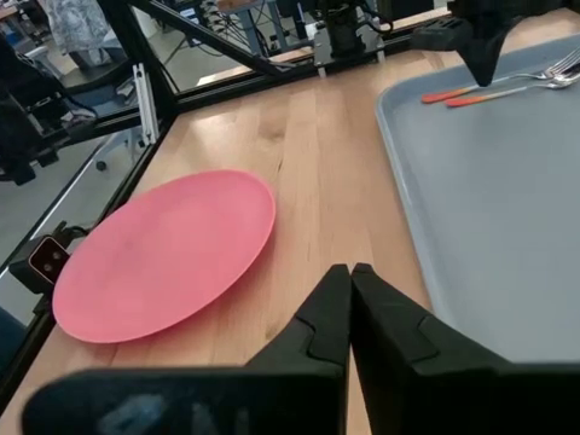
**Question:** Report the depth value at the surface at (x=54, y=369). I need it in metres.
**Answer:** 0.357 metres

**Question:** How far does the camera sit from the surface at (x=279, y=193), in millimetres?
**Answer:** 457 millimetres

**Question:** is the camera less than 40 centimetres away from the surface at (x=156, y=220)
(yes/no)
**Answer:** No

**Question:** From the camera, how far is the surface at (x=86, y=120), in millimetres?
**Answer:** 846 millimetres

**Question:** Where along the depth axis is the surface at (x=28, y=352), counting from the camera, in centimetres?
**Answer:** 38.4 centimetres

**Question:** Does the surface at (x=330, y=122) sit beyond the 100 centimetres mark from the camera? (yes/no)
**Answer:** No

